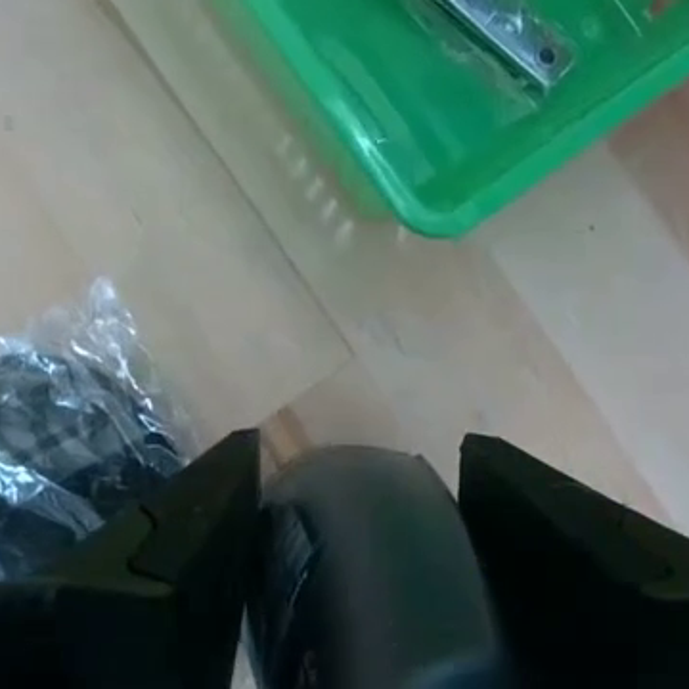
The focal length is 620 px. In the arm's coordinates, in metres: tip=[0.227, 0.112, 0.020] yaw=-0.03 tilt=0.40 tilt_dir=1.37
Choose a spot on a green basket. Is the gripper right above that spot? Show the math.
Green basket: pixel (439, 136)
Spot straight below the gripper: (361, 451)
Error right in the picture ≈ 0.026 m
Error up in the picture ≈ 0.071 m
Picture right, in the arm's axes = (cos(yaw), sin(yaw)) = (cos(-0.03), sin(-0.03)) = (1.000, -0.030)
Picture up, in the arm's axes = (-sin(yaw), cos(yaw)) = (0.030, 1.000)
Move = error right * picture right + error up * picture up = 0.026 * (1.000, -0.030) + 0.071 * (0.030, 1.000) = (0.028, 0.070) m
New position = tip + move = (0.227, 0.112) + (0.028, 0.070) = (0.255, 0.182) m
Distance to move = sqrt(0.028^2 + 0.070^2) = 0.075 m
Lined up (within 0.02 m)? 0.075 >= 0.02, so no
